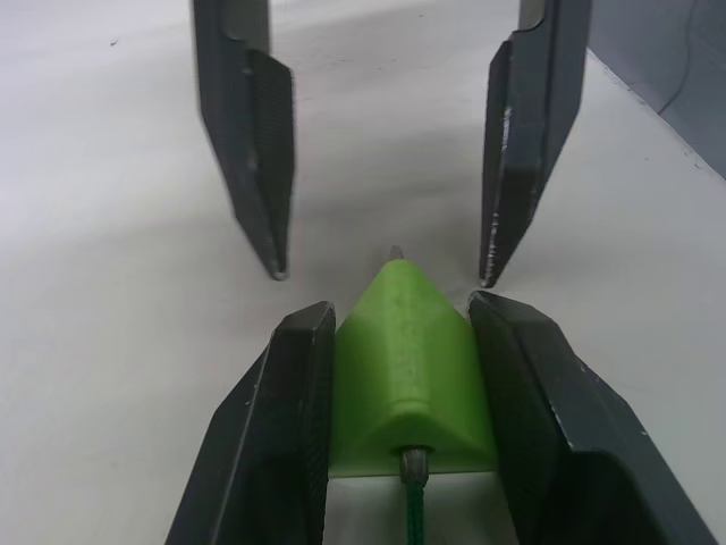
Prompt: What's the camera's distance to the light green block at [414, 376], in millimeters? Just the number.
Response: 73

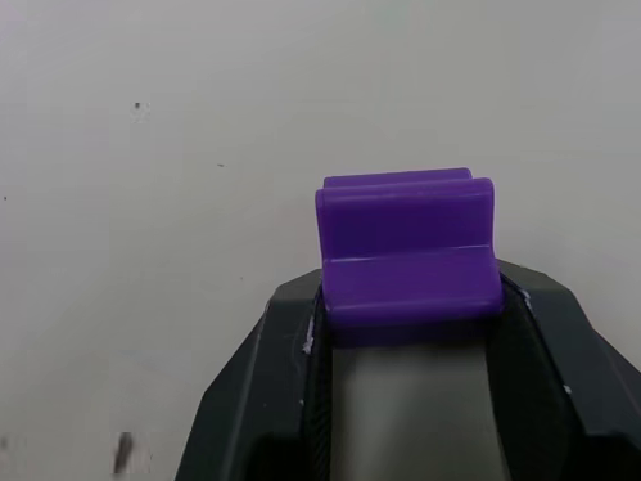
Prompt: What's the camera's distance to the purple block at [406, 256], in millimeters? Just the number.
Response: 84

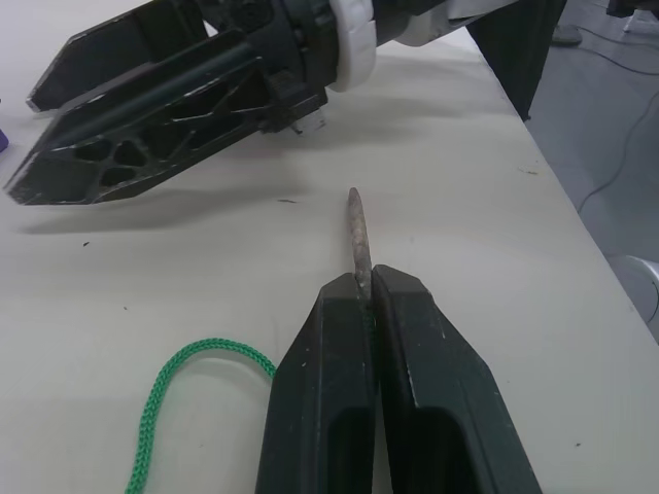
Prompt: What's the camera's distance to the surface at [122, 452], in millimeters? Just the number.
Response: 80

